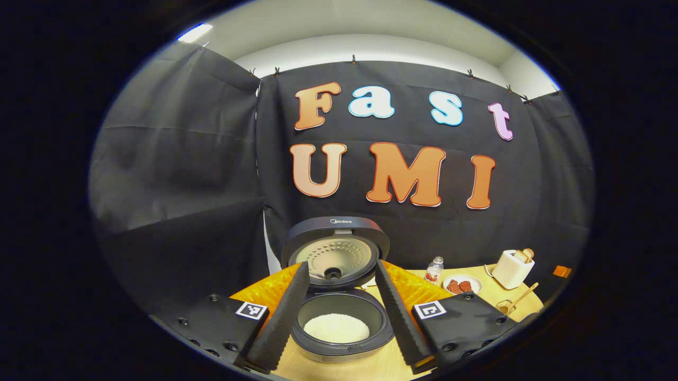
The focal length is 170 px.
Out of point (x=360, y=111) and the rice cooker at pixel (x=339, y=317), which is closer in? the rice cooker at pixel (x=339, y=317)
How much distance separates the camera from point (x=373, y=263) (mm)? 369 mm
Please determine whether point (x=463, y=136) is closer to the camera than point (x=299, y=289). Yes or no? no
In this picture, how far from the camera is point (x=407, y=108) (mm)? 694 mm
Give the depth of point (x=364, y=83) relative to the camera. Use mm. 734 mm
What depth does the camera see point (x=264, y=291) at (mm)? 90 mm
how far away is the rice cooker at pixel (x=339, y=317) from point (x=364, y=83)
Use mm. 1157 mm
